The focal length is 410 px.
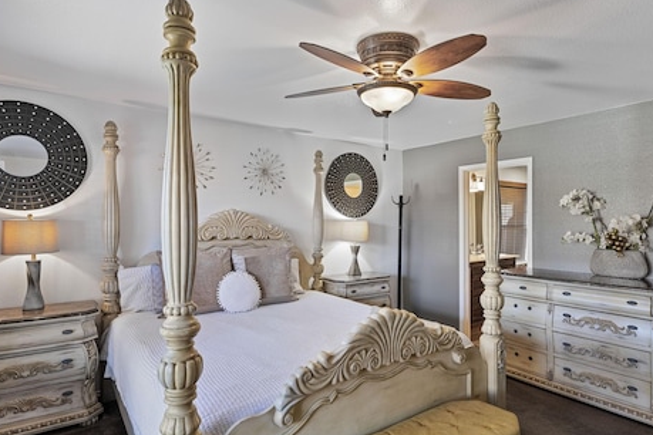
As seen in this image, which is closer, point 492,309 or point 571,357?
point 492,309

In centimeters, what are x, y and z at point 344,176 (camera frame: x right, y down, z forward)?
(23, -48, 490)

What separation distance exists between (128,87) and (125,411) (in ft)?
7.20

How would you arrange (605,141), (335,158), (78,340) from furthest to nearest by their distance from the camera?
(335,158), (605,141), (78,340)

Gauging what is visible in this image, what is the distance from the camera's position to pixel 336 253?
4.81 m

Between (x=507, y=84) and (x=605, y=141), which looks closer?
(x=507, y=84)

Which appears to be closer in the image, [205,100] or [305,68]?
[305,68]

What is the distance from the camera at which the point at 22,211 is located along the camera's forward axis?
10.2 feet

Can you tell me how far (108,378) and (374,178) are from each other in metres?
3.51

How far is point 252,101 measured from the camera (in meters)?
3.35

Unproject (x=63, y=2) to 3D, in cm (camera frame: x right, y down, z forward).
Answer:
(-115, -94, 187)

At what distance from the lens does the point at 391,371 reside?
2.00 metres

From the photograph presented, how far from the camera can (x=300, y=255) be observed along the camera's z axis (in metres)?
4.36

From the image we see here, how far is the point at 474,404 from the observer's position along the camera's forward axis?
217 centimetres

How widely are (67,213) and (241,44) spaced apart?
6.75 feet

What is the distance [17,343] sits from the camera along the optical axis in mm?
2664

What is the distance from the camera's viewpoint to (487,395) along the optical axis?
7.95 ft

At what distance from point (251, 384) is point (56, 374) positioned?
1766 mm

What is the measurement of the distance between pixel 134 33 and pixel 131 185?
169cm

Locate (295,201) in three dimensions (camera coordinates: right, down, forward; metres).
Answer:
(-0.33, -0.17, 4.46)

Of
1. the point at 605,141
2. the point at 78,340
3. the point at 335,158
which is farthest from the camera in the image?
the point at 335,158

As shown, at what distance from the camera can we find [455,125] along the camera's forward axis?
4.06 metres

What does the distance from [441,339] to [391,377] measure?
1.29 ft
